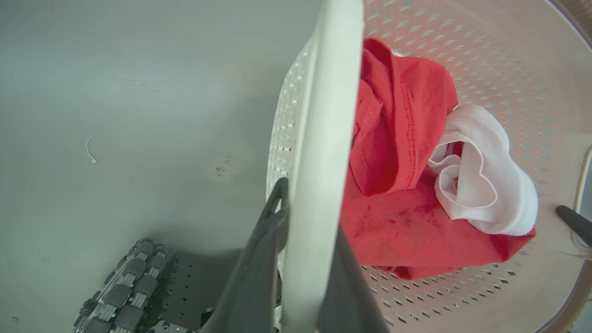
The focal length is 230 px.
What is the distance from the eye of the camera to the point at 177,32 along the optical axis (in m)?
0.288

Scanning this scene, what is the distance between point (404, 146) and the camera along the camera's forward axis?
0.166m

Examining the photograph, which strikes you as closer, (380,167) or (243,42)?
(380,167)

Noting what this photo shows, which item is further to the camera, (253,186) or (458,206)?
(253,186)

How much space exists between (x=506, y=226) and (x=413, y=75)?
0.149 metres

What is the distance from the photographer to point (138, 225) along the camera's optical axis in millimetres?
322

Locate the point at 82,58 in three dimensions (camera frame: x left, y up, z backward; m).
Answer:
(0.261, 0.143, -0.259)

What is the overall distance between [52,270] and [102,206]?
129mm

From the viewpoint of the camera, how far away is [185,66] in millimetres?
297

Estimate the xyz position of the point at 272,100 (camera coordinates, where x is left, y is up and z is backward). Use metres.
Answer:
(0.036, 0.115, -0.340)

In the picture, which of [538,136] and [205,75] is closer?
[538,136]

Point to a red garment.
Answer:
(397, 194)

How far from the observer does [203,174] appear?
1.093 ft

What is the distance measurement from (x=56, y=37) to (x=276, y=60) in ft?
0.877

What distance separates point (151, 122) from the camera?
0.971ft

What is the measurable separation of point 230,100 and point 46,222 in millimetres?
303

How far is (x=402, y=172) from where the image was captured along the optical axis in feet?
0.550

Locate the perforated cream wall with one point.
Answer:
[462,56]

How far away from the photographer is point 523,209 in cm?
17.5

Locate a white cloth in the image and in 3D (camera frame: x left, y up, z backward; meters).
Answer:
(481, 185), at (-0.159, -0.008, -0.188)
